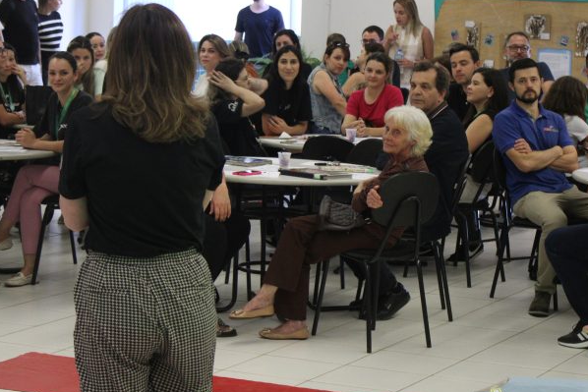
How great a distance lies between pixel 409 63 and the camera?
35.0ft

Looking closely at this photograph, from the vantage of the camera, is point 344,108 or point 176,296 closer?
point 176,296

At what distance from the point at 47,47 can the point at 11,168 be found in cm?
463

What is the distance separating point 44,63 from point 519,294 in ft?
22.0

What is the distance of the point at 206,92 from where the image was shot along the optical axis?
21.7ft

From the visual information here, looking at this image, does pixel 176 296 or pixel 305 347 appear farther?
pixel 305 347

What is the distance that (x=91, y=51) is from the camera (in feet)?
24.4

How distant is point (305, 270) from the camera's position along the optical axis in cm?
563

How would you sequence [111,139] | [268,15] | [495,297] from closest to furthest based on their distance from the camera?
[111,139] < [495,297] < [268,15]

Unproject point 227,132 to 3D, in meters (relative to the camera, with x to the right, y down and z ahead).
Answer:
(-0.39, -0.37, 6.81)

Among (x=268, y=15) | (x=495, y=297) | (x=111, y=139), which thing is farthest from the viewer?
(x=268, y=15)

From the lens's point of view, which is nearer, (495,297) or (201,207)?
(201,207)

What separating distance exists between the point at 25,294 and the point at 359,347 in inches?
78.5

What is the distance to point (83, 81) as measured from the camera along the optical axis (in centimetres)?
702

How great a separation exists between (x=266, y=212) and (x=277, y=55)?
6.21 ft

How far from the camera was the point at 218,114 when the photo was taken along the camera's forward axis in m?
6.63

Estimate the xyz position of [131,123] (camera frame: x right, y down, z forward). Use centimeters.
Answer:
(-36, -16, 261)

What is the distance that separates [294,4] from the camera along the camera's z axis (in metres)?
12.7

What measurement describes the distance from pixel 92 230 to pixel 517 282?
15.6 ft

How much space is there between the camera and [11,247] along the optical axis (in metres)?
6.83

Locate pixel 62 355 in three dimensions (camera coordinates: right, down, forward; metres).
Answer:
(-1.03, 0.71, 5.19)

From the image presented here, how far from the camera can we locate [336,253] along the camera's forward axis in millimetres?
5559

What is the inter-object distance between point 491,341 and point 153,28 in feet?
11.5
